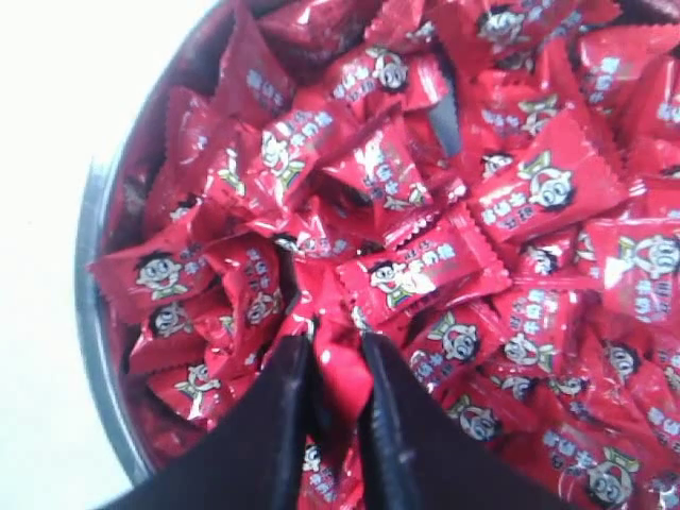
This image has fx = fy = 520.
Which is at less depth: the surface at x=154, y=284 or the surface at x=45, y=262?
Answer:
surface at x=154, y=284
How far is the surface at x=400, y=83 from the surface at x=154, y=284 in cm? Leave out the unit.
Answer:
9.6
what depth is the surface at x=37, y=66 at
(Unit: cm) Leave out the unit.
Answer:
19.3
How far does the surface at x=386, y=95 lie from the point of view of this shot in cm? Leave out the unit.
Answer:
16.1
